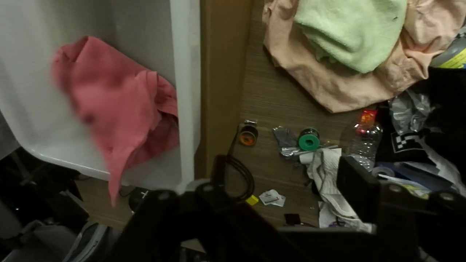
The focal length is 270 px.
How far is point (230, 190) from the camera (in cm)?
86.1
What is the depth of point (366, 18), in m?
0.435
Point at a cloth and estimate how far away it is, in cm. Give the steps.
Pixel: (122, 96)
Edges: (92, 36), (149, 158)
Span in the image = sqrt((149 - 92)^2 + (158 - 36)^2) = 135 px
Actual span: about 17.6 cm
Depth = focal length * actual span / span in the image = 270 * 17.6 / 135 = 35.2 cm
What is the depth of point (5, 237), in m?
2.110
